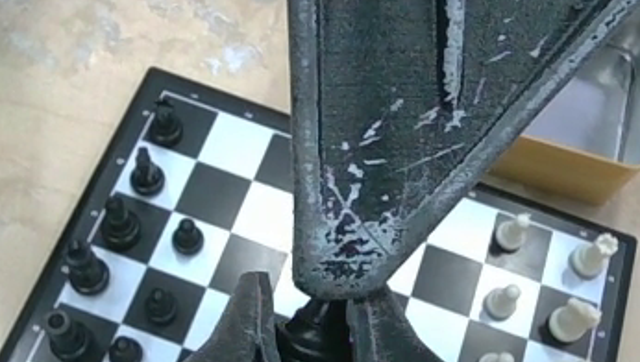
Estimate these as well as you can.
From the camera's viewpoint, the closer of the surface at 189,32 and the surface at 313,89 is the surface at 313,89.
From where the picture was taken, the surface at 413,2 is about 116 millimeters away.
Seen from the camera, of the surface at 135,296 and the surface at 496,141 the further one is the surface at 135,296.
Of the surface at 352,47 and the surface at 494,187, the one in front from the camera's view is the surface at 352,47.
